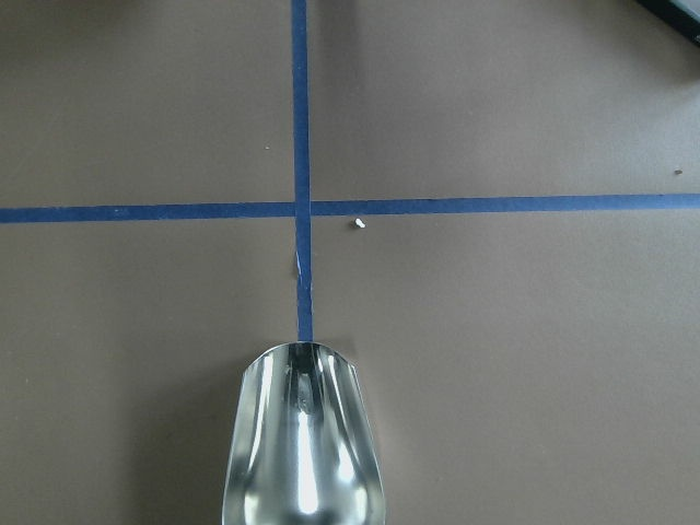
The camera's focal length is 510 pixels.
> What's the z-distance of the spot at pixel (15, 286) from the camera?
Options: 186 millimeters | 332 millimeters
332 millimeters
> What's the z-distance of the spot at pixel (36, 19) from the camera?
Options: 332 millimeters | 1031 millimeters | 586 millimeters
332 millimeters
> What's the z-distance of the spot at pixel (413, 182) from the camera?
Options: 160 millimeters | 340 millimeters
340 millimeters
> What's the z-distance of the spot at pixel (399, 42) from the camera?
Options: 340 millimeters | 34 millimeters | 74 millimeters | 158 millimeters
340 millimeters
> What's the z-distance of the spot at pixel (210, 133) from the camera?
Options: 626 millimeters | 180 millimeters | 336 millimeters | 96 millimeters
336 millimeters
